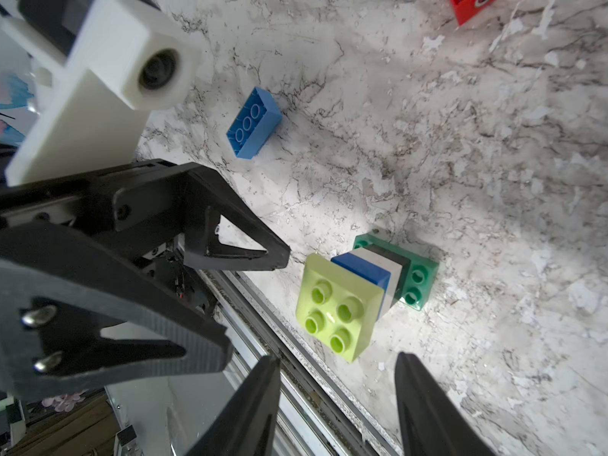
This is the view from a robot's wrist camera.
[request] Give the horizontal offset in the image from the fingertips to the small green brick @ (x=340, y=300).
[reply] right 0.4 cm
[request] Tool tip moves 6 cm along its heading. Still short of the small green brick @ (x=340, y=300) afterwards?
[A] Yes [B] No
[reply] B
